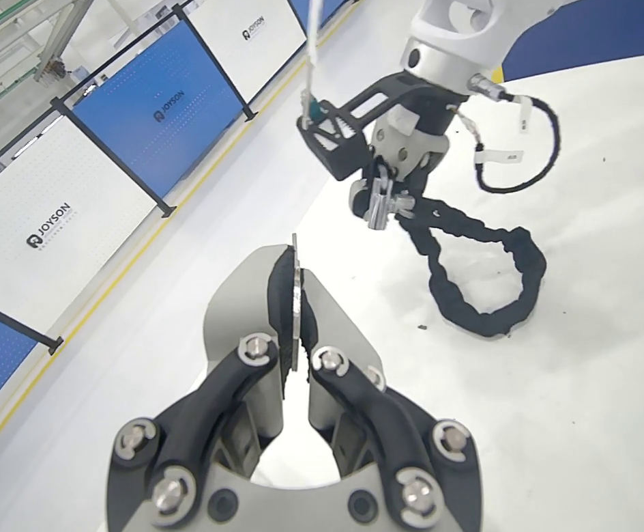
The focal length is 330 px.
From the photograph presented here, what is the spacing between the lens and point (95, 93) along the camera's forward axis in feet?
7.69

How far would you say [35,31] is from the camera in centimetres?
394.8

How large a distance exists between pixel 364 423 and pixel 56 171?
2.97m

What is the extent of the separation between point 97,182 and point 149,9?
341.8 centimetres

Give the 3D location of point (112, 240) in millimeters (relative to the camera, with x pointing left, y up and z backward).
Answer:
(1738, 218, -2561)

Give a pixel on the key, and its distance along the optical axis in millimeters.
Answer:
(297, 304), 111 millimeters

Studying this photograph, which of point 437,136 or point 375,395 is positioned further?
point 437,136

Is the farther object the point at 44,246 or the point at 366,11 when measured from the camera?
the point at 366,11

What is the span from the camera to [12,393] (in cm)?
209.8

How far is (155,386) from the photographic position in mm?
1498

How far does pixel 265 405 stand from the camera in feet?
0.29

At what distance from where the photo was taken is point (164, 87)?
2.77 meters

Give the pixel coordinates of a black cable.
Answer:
(556,140)

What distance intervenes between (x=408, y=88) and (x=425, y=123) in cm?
3.6

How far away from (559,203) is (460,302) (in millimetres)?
181

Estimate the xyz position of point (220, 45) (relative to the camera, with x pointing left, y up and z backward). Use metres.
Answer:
(1.014, 2.221, -3.198)

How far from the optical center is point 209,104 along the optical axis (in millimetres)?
3133

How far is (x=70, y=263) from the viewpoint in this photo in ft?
7.65

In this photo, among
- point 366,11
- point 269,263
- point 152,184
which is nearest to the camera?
point 269,263
